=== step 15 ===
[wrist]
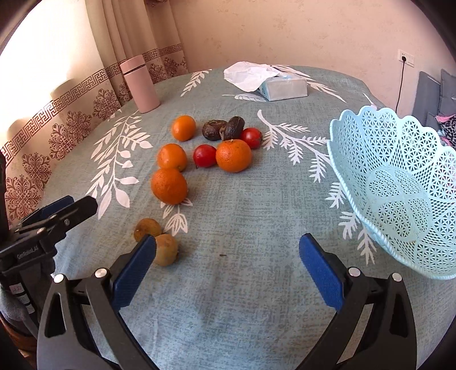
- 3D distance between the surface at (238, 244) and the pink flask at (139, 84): 17.4 in
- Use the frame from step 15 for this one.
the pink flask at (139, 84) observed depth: 13.9 in
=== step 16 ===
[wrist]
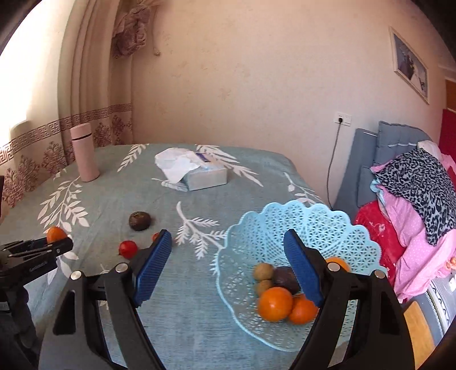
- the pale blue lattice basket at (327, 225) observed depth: 9.4 in
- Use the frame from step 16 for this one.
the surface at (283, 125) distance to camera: 43.3 in
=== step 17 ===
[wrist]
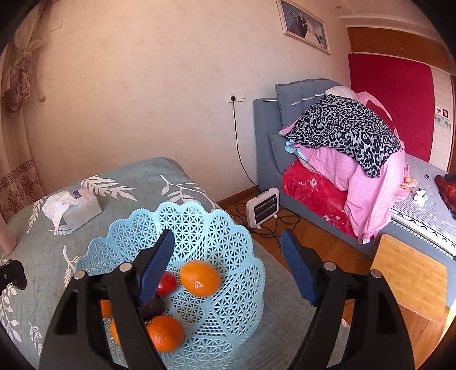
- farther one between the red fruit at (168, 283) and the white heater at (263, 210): The white heater
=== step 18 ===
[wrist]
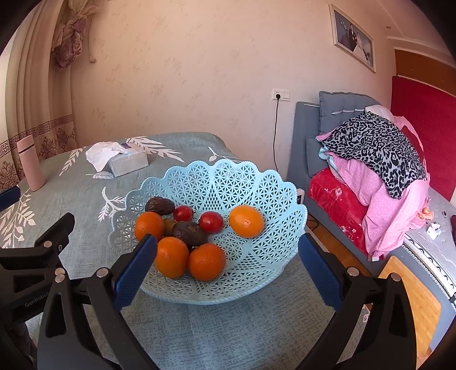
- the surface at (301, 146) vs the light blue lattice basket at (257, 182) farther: The surface at (301, 146)
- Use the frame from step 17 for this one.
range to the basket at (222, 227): 7.4 in
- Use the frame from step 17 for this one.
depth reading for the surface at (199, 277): 5.9 in
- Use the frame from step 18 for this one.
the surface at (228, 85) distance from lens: 42.0 in
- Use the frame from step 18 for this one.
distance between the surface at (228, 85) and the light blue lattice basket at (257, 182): 42.2 in
